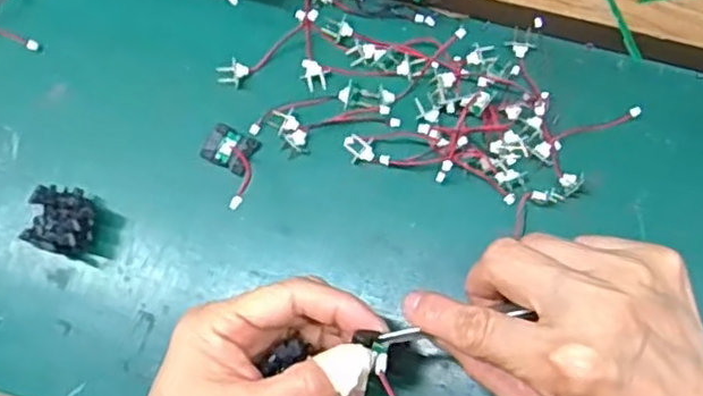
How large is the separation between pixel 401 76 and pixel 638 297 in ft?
0.641

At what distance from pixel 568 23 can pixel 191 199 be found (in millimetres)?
217

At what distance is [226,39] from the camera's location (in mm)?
427

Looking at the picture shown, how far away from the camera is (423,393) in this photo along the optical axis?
0.360 m

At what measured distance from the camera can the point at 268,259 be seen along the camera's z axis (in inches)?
15.50

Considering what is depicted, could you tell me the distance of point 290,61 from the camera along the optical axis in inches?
16.36

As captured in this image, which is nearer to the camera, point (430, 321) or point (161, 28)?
point (430, 321)

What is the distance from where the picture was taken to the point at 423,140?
38.3 cm

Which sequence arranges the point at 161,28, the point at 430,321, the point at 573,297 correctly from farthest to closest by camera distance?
1. the point at 161,28
2. the point at 430,321
3. the point at 573,297

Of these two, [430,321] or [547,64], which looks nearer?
[430,321]

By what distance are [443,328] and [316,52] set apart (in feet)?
0.629

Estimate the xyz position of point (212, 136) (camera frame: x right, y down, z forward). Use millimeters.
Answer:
(-71, -32, 407)

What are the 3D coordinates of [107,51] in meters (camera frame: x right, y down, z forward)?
(-0.134, -0.082, 0.445)

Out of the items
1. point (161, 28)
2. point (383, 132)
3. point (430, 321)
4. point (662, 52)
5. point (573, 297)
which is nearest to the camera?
point (573, 297)

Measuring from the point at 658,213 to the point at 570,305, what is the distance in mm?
135

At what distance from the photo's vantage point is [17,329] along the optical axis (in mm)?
408

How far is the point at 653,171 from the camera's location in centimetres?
36.2

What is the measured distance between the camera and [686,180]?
1.172 feet

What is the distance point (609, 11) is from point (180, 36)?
0.236 metres

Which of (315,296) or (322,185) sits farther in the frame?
(322,185)

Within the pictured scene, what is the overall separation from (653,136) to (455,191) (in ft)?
0.354

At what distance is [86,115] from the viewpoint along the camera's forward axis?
0.438 metres

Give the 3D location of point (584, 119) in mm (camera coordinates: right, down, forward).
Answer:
(122, -41, 372)
